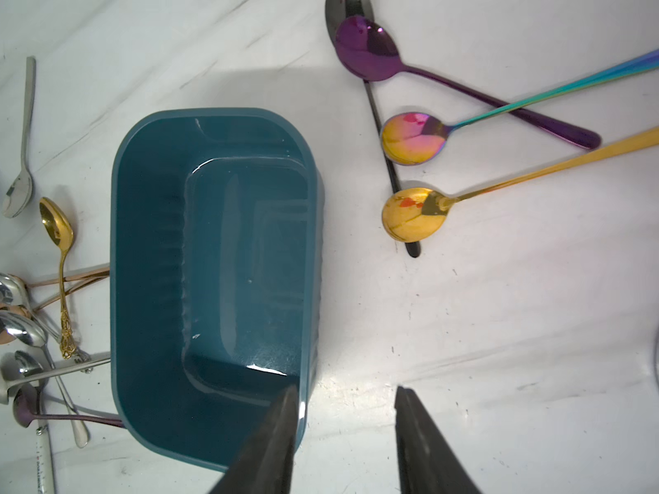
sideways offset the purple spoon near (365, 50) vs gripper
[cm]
1.4 cm right
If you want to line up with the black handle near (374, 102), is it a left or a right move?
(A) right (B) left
A
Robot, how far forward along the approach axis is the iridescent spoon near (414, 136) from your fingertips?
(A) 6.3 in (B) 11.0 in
A
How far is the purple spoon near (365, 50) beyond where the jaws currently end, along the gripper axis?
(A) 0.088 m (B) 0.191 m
B
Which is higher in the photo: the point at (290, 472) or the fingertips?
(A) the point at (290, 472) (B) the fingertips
B
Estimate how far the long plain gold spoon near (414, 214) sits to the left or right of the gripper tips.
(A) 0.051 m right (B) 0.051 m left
A
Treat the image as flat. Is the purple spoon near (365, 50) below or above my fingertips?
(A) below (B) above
B
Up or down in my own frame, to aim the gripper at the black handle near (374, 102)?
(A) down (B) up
B
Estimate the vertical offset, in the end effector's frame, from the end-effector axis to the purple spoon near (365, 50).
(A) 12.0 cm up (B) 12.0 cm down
A
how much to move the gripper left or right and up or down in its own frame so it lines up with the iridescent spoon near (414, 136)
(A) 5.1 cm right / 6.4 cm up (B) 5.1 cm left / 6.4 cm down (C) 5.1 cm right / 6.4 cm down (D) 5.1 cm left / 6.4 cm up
A
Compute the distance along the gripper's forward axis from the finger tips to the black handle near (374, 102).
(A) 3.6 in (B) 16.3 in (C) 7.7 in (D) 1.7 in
C
